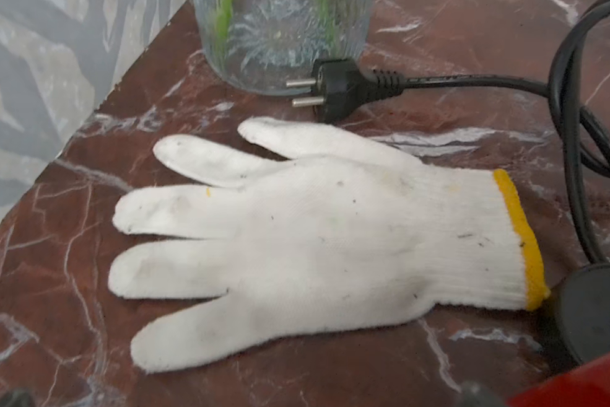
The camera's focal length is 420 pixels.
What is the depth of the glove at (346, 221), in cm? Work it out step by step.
Real span: about 21.0 cm
Endpoints: (113, 261), (517, 192)
Span in the image = sqrt((517 - 113)^2 + (261 - 192)^2) = 410 px
Distance = focal length * real span / span in the image = 420 * 21.0 / 410 = 21.5 cm
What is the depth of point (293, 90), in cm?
28.1
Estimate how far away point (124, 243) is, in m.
0.23
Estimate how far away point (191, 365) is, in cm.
18.5
